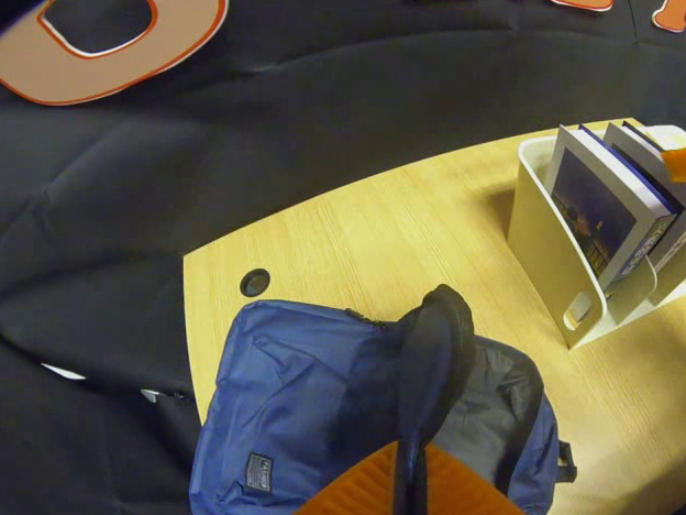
What's the distance from my viewpoint to the desk at (380, 234)? No need to be exact. Tell me briefly.
Answer:
Along the camera's viewing axis, the desk at (380, 234) is 586 millimetres out.
What's the distance from my viewpoint to the blue schoolbag at (297, 405)? No need to be exact. Tell me briefly.
Answer:
Along the camera's viewing axis, the blue schoolbag at (297, 405) is 334 millimetres out.
What's the distance from my viewpoint to the white bookshelf at (551, 247)? No need to be exact. Tell me briefly.
Answer:
Along the camera's viewing axis, the white bookshelf at (551, 247) is 375 millimetres out.
What's the distance from my viewpoint to the surface at (521, 185)? No need to be exact. Tell me briefly.
Answer:
Along the camera's viewing axis, the surface at (521, 185) is 401 millimetres out.
What's the distance from my viewpoint to the surface at (427, 260)? No need to be exact. Tell me briefly.
Answer:
Along the camera's viewing axis, the surface at (427, 260) is 534 millimetres out.
